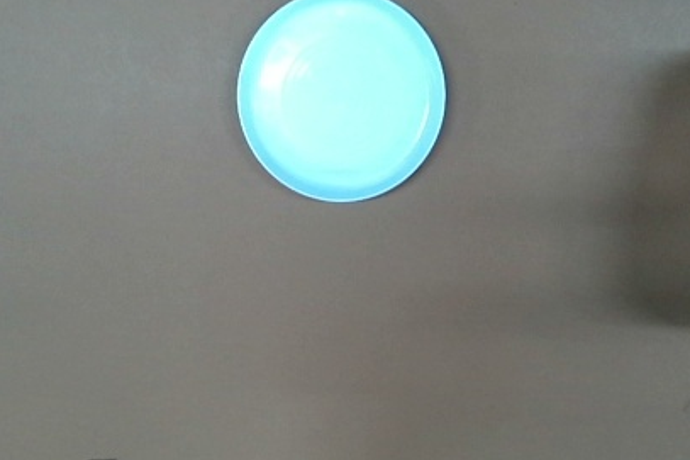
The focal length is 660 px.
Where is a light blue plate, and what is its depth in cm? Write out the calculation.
Pixel: (339, 90)
Edge pixels: (238, 95), (445, 95)
Size in pixels = 445 - 238 = 207 px
Actual size ≈ 18.5 cm
Depth = focal length * actual size / size in pixels = 660 * 18.5 / 207 = 59.0 cm
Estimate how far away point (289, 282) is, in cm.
63.8
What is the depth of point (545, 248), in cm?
62.3
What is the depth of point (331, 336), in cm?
64.8
